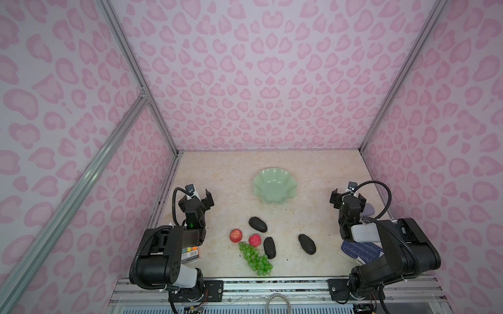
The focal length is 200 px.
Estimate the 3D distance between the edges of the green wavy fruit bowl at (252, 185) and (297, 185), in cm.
22.9
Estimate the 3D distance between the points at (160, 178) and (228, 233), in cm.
53.1
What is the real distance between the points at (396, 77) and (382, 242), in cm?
80.5
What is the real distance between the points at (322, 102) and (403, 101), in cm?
36.1
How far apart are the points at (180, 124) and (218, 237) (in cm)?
66.7
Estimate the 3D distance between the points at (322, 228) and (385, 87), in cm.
75.1
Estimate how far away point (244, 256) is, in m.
0.801
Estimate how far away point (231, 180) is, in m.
1.094
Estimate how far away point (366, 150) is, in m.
1.234
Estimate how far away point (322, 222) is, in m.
0.927
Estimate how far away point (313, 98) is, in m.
1.008
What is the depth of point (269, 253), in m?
0.803
